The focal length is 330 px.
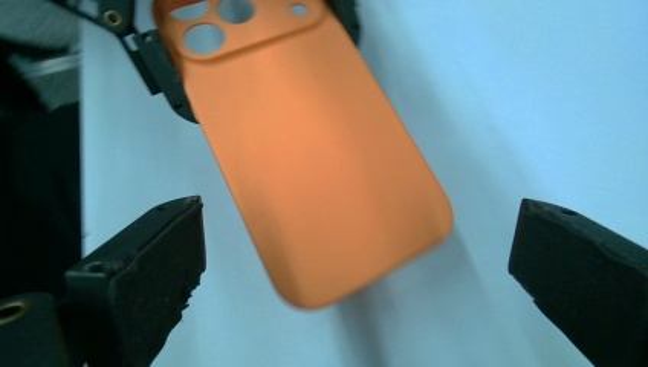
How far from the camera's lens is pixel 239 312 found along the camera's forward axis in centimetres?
17.3

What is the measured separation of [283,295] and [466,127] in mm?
164

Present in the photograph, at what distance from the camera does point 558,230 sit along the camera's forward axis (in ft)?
0.250

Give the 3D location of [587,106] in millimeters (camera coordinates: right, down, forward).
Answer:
(176, -52, 220)

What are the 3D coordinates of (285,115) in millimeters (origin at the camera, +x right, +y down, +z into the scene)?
(-16, -28, 137)

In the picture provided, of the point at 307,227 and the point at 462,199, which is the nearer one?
the point at 307,227

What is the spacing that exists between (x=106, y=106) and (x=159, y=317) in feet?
0.683

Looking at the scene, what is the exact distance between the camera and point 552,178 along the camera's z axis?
0.200 metres

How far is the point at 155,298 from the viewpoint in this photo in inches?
2.67

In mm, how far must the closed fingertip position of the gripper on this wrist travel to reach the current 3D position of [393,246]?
27

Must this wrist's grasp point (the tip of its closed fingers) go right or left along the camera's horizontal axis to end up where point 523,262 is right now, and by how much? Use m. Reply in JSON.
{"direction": "right", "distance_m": 0.044}

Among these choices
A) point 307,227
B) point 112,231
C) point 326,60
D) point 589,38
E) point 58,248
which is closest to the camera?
point 307,227

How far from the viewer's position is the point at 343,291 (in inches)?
4.63

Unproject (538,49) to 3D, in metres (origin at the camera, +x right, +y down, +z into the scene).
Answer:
(0.156, -0.097, 0.239)

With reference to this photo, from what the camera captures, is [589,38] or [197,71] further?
[589,38]

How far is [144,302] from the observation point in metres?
0.064

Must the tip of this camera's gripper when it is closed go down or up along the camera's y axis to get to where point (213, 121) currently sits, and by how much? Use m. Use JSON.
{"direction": "up", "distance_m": 0.031}

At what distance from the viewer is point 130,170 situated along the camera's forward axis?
206 millimetres

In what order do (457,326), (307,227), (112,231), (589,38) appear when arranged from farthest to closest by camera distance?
(589,38)
(112,231)
(457,326)
(307,227)

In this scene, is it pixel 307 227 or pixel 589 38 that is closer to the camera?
pixel 307 227

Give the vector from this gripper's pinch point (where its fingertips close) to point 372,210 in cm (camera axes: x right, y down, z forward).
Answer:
(1.0, 0.4, 1.4)

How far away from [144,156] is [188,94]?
3.76 inches

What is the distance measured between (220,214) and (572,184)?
0.211m

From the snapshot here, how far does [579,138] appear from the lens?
8.31 inches

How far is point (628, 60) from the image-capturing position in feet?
0.771

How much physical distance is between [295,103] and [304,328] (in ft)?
0.368

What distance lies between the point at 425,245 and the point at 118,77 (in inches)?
9.28
